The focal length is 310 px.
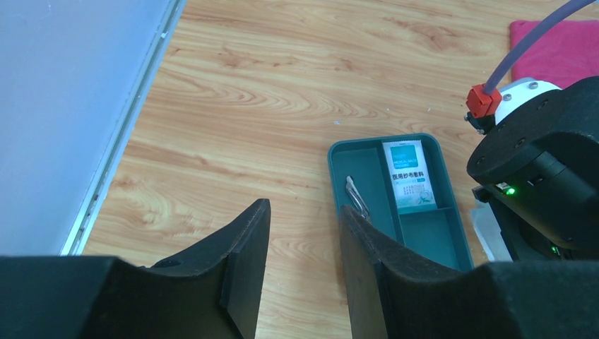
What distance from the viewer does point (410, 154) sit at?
1.384ft

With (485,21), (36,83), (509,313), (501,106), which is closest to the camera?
(509,313)

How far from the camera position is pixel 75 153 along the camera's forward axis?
40.8cm

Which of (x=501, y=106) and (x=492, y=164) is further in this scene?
(x=501, y=106)

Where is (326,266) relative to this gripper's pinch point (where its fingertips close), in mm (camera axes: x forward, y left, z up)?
(237, -28, -101)

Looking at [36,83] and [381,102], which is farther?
[381,102]

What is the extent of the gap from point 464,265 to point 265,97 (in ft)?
1.170

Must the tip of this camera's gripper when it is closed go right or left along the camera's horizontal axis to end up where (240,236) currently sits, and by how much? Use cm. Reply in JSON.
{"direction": "left", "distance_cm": 2.0}

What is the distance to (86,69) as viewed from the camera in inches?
15.58

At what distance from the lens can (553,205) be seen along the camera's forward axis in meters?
0.139

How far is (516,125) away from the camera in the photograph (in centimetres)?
15.8

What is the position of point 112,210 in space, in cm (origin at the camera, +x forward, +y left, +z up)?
(39.7, 25.3, -5.0)

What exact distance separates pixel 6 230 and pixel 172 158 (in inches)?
7.53

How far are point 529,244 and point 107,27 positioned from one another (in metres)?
0.542

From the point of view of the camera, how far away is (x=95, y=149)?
439 millimetres

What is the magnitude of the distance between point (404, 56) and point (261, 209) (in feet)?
1.502

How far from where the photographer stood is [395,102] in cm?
46.7

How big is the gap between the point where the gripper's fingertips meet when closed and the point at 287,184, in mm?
271

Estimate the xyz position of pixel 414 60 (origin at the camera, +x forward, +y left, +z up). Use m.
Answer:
(0.494, -0.179, 0.183)

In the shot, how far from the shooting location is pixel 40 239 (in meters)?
0.380

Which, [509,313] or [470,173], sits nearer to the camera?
[509,313]

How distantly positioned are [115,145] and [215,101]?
0.155 metres

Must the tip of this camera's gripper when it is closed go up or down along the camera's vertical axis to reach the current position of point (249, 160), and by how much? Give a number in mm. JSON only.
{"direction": "up", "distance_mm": 35}

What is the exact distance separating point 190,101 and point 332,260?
1.009 ft

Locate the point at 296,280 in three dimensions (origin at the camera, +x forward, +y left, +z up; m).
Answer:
(0.380, 0.011, -0.134)

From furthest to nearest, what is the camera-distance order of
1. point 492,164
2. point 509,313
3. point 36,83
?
1. point 36,83
2. point 492,164
3. point 509,313

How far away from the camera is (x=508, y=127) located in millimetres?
165
